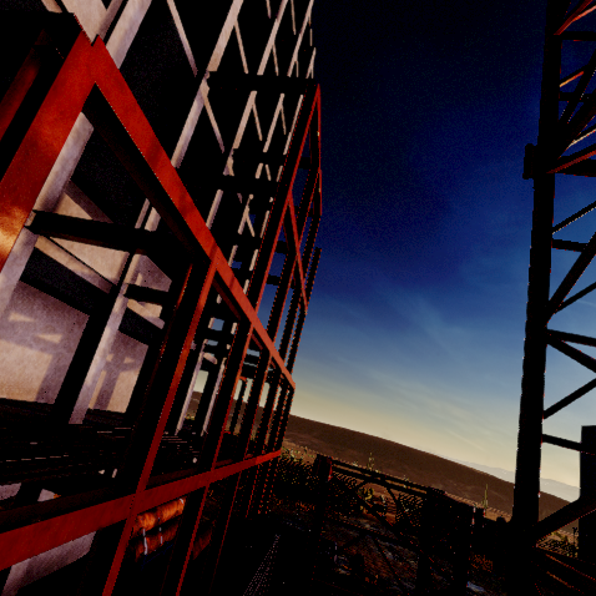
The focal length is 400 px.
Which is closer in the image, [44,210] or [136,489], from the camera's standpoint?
[136,489]

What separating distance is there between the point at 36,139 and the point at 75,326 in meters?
14.6

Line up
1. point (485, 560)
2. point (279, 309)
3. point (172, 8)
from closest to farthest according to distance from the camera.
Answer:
point (172, 8) → point (279, 309) → point (485, 560)

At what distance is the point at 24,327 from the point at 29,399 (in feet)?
9.38

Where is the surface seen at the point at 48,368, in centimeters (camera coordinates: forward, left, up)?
(1420, 946, -265)

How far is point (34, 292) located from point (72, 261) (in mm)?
5243

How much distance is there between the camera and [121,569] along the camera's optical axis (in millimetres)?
12001

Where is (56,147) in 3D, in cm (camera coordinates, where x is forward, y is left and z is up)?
(289, 187, 117)

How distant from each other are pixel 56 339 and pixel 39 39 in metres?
14.0

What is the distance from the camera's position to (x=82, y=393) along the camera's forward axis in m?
10.0

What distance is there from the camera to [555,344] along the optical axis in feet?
15.3

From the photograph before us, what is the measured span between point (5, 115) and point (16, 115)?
9 cm

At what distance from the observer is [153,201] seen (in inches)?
201

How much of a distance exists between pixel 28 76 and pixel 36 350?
13.3 meters

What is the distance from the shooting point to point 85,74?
3.03 meters

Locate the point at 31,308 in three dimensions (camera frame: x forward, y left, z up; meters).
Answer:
(12.84, 9.18, -0.36)

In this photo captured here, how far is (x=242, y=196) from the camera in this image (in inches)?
822

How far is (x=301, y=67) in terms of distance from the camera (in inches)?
1131

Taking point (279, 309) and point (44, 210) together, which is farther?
point (279, 309)

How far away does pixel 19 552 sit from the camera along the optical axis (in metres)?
3.39

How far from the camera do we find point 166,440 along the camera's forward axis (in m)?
11.6

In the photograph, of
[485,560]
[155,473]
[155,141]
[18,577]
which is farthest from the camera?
[485,560]

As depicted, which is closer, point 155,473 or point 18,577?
point 18,577
